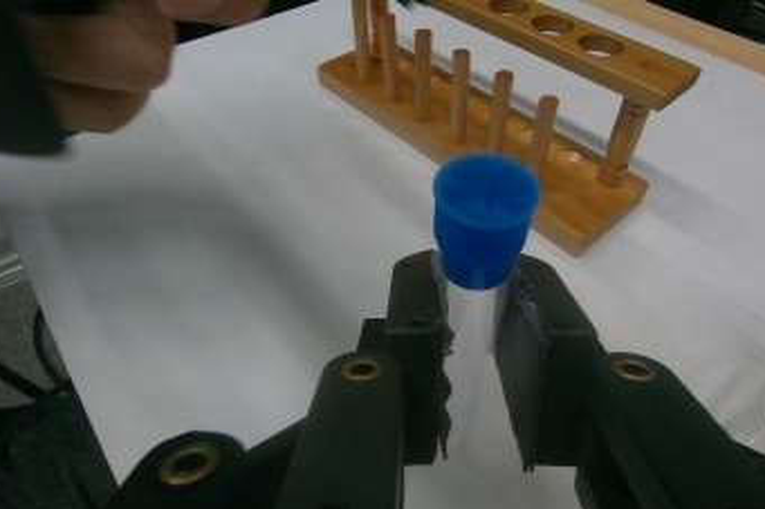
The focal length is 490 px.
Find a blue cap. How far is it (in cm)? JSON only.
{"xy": [485, 218], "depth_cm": 6.0}
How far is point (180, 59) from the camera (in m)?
0.403
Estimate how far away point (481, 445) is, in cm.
20.1
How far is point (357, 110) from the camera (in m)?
0.354
